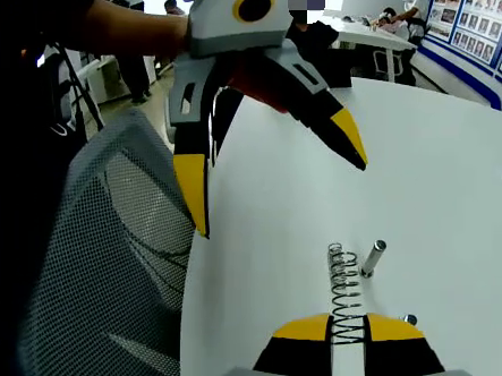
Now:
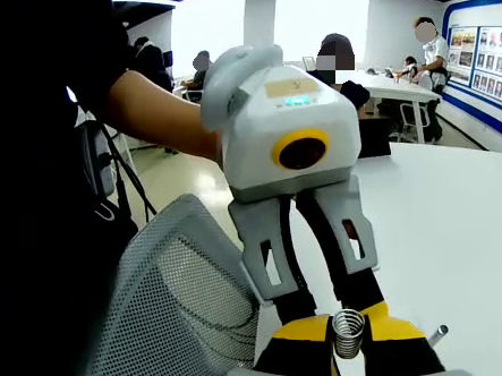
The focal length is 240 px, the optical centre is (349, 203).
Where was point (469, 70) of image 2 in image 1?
[450, 27]
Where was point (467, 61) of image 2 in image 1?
[449, 18]
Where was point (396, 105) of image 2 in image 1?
[369, 52]
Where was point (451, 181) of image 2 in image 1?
[414, 117]
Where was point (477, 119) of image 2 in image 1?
[453, 74]
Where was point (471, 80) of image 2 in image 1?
[452, 37]
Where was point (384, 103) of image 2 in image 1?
[357, 49]
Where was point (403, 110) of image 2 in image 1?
[376, 57]
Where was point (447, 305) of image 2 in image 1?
[398, 230]
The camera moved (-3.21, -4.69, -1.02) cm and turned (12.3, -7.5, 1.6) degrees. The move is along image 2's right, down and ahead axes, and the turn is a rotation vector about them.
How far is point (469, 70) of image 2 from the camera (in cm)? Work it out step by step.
Match in image 1: (450, 27)
Lens distortion: too large to triangulate
Depth by eye ≈ 309.2 cm
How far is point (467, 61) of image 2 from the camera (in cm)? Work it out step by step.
Match in image 1: (449, 18)
Lens distortion: too large to triangulate
Depth by eye ≈ 308.6 cm
